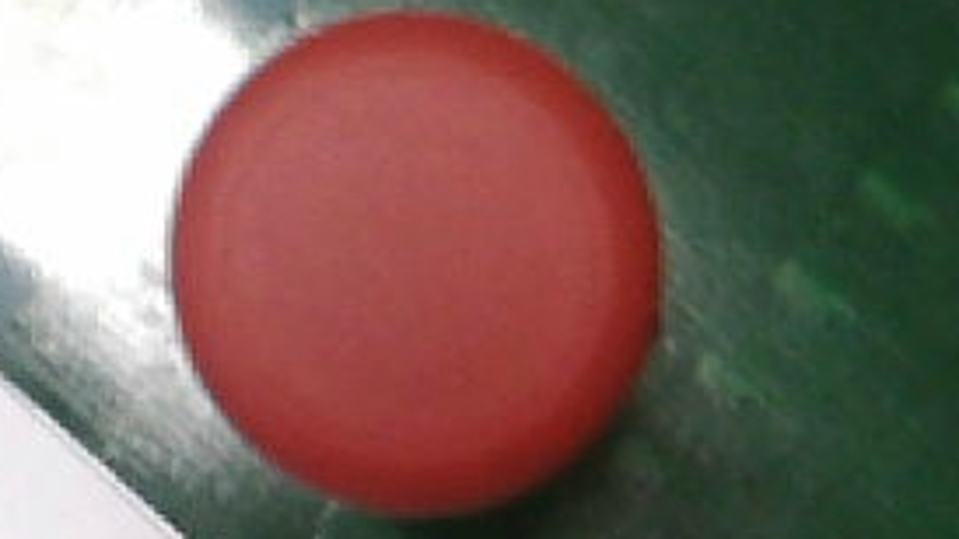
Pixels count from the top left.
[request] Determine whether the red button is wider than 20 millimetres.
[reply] yes
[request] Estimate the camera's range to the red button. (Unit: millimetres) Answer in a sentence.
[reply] The red button lies at roughly 121 millimetres from the camera.
